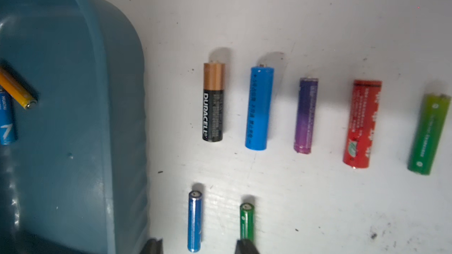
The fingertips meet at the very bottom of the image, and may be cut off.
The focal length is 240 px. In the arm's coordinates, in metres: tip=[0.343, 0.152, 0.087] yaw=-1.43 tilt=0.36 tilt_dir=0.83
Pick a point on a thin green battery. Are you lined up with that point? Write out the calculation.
Thin green battery: at (246, 221)
Spot straight below the gripper: (220, 170)
Gap right in the picture ≈ 0.019 m
Gap up in the picture ≈ -0.031 m
Picture right, in the arm's axes = (cos(yaw), sin(yaw)) = (cos(-1.43), sin(-1.43)) = (0.140, -0.990)
Picture up, in the arm's axes = (-sin(yaw), cos(yaw)) = (0.990, 0.140)
Move = gap right · picture right + gap up · picture up = 0.019 · (0.140, -0.990) + (-0.031) · (0.990, 0.140) = (-0.028, -0.023) m
Goal = tip + move = (0.343, 0.152) + (-0.028, -0.023) = (0.315, 0.129) m
Distance to move = √((-0.028)² + (-0.023)²) = 0.036 m
Lined up (within 0.02 m)? 0.036 ≥ 0.02, so no
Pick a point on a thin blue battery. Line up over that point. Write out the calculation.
Thin blue battery: at (194, 221)
Spot straight below the gripper: (220, 170)
Gap right in the picture ≈ -0.018 m
Gap up in the picture ≈ -0.036 m
Picture right, in the arm's axes = (cos(yaw), sin(yaw)) = (cos(-1.43), sin(-1.43)) = (0.140, -0.990)
Picture up, in the arm's axes = (-sin(yaw), cos(yaw)) = (0.990, 0.140)
Move = gap right · picture right + gap up · picture up = -0.018 · (0.140, -0.990) + (-0.036) · (0.990, 0.140) = (-0.038, 0.013) m
Goal = tip + move = (0.343, 0.152) + (-0.038, 0.013) = (0.305, 0.165) m
Distance to move = √((-0.038)² + 0.013²) = 0.040 m
Lined up to begin with (within 0.02 m)? 0.040 ≥ 0.02, so no
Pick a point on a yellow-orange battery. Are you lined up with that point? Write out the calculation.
Yellow-orange battery: at (13, 86)
Spot straight below the gripper: (220, 170)
Gap right in the picture ≈ -0.165 m
Gap up in the picture ≈ 0.053 m
Picture right, in the arm's axes = (cos(yaw), sin(yaw)) = (cos(-1.43), sin(-1.43)) = (0.140, -0.990)
Picture up, in the arm's axes = (-sin(yaw), cos(yaw)) = (0.990, 0.140)
Move = gap right · picture right + gap up · picture up = -0.165 · (0.140, -0.990) + 0.053 · (0.990, 0.140) = (0.029, 0.171) m
Goal = tip + move = (0.343, 0.152) + (0.029, 0.171) = (0.372, 0.323) m
Distance to move = √(0.029² + 0.171²) = 0.173 m
Lined up (within 0.02 m)? 0.173 ≥ 0.02, so no
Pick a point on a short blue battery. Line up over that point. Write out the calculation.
Short blue battery: at (5, 118)
Spot straight below the gripper: (220, 170)
Gap right in the picture ≈ -0.180 m
Gap up in the picture ≈ 0.029 m
Picture right, in the arm's axes = (cos(yaw), sin(yaw)) = (cos(-1.43), sin(-1.43)) = (0.140, -0.990)
Picture up, in the arm's axes = (-sin(yaw), cos(yaw)) = (0.990, 0.140)
Move = gap right · picture right + gap up · picture up = -0.180 · (0.140, -0.990) + 0.029 · (0.990, 0.140) = (0.004, 0.182) m
Goal = tip + move = (0.343, 0.152) + (0.004, 0.182) = (0.347, 0.334) m
Distance to move = √(0.004² + 0.182²) = 0.182 m
Lined up to begin with (within 0.02 m)? 0.182 ≥ 0.02, so no
